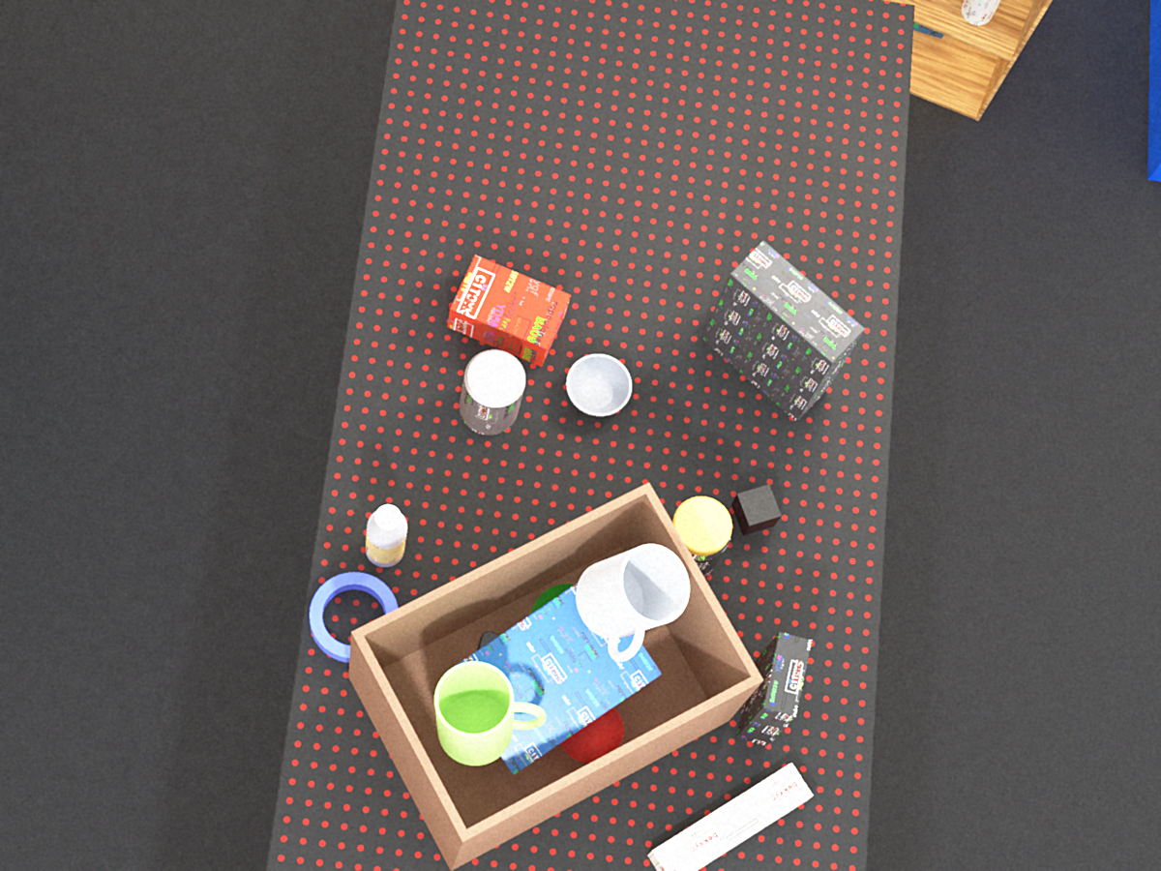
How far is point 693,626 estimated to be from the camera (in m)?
2.560

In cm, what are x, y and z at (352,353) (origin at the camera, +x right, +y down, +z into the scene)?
(-28.6, -10.3, 274.2)

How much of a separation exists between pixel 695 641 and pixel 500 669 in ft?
0.801

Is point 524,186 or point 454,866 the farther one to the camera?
point 524,186

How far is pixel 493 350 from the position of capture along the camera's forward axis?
8.690ft

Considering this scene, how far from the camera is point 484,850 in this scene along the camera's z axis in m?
2.526

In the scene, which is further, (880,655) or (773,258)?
(880,655)

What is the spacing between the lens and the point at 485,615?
8.665 ft

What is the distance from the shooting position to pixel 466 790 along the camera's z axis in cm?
257.5

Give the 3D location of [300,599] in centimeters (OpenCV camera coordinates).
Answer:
(-43.3, 25.4, 338.1)

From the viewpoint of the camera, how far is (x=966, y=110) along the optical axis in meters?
3.794

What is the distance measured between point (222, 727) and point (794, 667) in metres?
1.141

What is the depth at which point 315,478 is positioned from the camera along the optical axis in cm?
344.8

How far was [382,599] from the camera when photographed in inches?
103.06

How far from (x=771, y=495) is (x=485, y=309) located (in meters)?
0.423

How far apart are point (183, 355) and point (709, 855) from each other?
4.506ft

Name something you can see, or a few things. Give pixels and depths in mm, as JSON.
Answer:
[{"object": "box", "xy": [732, 823], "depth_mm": 2562}]

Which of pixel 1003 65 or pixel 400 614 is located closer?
pixel 400 614
